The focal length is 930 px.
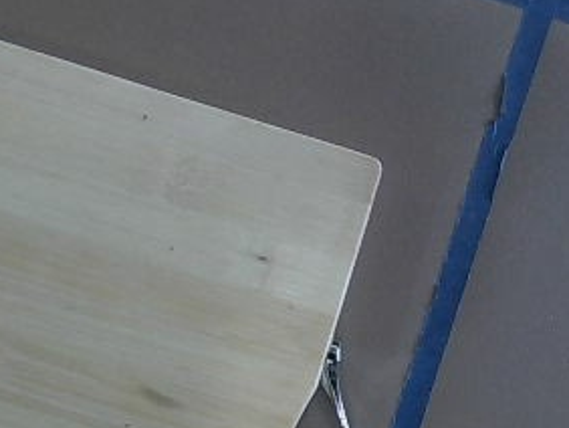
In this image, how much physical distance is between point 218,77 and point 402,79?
64 mm

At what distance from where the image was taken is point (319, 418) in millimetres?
324

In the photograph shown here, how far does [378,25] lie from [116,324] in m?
0.137

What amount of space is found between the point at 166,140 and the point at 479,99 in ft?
0.358

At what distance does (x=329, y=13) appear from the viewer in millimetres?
329

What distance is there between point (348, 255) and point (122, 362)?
8.5 cm

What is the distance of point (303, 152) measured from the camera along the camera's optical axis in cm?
31.9

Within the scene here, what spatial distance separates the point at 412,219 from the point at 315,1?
3.26 inches

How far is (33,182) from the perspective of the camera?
320 mm

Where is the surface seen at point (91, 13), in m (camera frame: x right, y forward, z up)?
(-0.066, 0.332, 0.069)

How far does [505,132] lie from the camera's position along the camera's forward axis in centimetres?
32.6

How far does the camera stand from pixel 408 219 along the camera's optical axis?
1.070ft

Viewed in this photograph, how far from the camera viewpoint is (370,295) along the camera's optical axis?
0.326 metres

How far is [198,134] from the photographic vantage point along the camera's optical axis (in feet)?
1.050

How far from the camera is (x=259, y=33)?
330 millimetres

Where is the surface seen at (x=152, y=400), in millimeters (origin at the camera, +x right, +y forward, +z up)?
(-45, 316, -63)

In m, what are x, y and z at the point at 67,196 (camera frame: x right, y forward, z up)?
(-0.073, 0.320, 0.005)

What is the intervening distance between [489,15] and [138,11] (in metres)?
0.122
